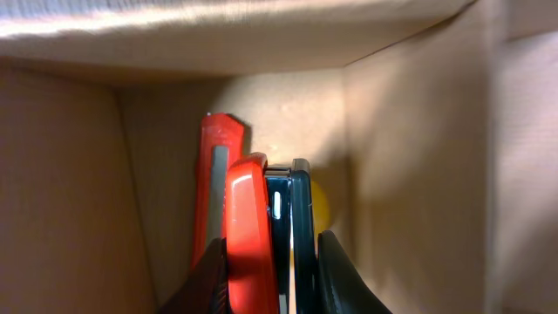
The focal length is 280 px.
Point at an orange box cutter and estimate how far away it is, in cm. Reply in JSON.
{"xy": [253, 278], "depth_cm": 6.8}
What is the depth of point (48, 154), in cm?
9.8
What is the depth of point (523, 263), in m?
0.206
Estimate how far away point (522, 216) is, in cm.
19.9
